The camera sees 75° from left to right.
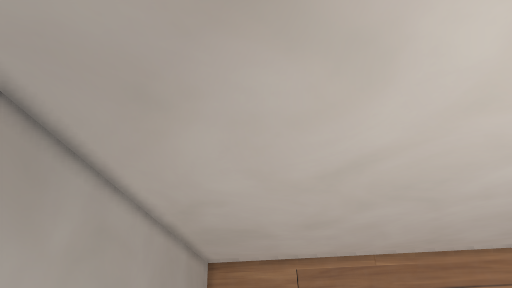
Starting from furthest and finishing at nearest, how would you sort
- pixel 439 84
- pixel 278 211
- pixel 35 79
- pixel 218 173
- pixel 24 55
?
pixel 278 211
pixel 218 173
pixel 439 84
pixel 35 79
pixel 24 55

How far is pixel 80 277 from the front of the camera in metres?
0.616

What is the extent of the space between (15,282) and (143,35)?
388 mm

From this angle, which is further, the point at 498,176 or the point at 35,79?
the point at 498,176

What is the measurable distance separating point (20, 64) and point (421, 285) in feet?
5.512

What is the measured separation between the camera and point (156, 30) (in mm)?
382

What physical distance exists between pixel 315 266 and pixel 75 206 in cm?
124.2

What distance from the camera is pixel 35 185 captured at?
1.704 ft

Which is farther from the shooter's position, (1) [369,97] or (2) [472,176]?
(2) [472,176]

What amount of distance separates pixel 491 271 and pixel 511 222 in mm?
493

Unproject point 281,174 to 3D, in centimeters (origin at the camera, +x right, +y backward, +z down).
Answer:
(5.7, -74.4, 6.8)

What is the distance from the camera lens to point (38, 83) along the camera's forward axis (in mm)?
454

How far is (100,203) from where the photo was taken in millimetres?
703

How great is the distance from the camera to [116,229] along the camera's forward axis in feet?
2.502

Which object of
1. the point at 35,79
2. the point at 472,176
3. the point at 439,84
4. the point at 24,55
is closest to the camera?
the point at 24,55

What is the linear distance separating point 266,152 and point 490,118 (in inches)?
15.44

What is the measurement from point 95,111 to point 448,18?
494 millimetres

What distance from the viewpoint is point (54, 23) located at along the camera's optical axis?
1.211ft

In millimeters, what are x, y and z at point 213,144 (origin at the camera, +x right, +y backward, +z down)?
(-78, -616, 1)

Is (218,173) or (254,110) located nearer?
(254,110)

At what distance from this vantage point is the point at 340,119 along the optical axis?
557mm

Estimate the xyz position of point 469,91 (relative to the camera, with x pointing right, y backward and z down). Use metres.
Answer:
(0.320, -0.502, -0.079)

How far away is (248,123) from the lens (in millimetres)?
559
